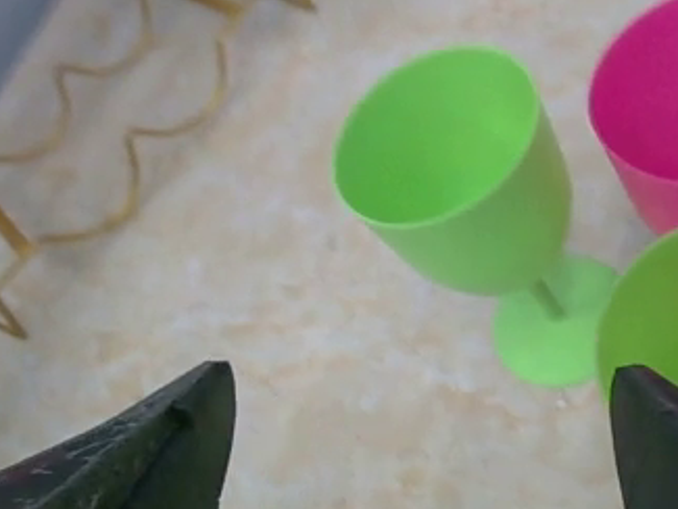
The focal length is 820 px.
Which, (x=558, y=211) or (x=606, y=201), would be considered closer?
(x=558, y=211)

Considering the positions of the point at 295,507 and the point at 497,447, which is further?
the point at 295,507

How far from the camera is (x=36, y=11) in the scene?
3.084 feet

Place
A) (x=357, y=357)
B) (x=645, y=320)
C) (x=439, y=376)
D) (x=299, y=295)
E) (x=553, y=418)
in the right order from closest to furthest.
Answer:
(x=645, y=320), (x=553, y=418), (x=439, y=376), (x=357, y=357), (x=299, y=295)

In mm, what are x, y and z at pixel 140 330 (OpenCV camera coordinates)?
(-133, 52, 576)

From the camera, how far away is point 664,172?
30.6cm

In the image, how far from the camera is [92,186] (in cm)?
68.9

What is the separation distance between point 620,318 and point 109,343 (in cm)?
42.9

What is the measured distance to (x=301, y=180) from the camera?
1.874 feet

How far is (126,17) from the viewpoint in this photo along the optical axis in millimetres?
801

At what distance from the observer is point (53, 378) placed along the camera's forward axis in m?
0.60

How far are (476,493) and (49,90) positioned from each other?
1.946 ft

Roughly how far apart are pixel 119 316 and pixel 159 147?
15.1 cm

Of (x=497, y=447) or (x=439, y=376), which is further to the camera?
(x=439, y=376)

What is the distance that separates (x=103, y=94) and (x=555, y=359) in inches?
19.95

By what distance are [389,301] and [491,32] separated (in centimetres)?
20.7

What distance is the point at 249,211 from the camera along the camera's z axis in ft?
1.91

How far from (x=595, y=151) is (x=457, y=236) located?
0.695ft

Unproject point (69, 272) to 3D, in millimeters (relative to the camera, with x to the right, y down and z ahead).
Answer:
(-202, 14, 649)

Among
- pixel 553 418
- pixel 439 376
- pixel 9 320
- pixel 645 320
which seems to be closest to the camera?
pixel 645 320

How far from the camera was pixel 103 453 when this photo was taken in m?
0.10

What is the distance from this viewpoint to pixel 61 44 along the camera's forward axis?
0.83 m

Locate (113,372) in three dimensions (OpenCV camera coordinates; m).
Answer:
(-0.149, 0.079, 0.568)
